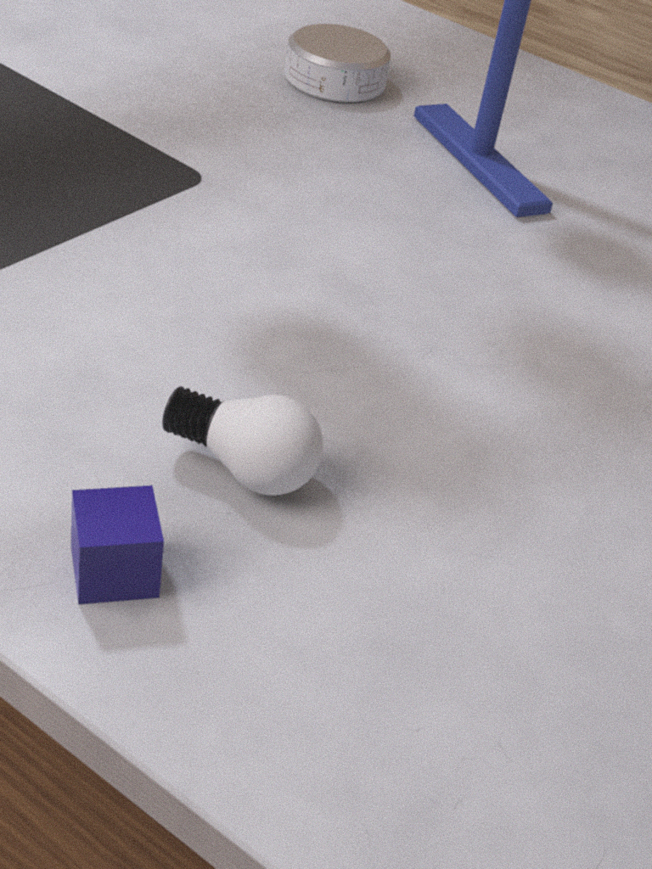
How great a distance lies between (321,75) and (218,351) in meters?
0.360

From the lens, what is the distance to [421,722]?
0.545m

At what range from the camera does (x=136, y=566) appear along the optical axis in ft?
1.843

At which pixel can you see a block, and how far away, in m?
(116, 544), 0.550 m

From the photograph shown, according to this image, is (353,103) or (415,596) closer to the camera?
(415,596)

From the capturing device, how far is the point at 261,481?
61.8cm

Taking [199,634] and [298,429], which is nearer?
[199,634]

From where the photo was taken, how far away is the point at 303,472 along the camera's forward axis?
0.620 metres

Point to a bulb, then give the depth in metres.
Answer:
(251, 437), 0.612 metres

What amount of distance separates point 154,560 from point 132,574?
13 millimetres

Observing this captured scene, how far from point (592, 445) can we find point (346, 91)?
0.425 m

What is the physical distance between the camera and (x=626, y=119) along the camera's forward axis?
3.514ft

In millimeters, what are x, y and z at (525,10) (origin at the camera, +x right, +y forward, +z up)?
(140, 880, 298)

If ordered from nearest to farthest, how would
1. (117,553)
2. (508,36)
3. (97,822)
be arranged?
(117,553) → (508,36) → (97,822)

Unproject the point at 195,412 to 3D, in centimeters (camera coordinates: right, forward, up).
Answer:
(-6.6, 63.3, 1.1)

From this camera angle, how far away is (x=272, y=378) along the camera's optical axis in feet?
2.360

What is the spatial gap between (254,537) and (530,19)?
710 millimetres

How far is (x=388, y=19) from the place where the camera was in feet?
3.831

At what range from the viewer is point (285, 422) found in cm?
61.3
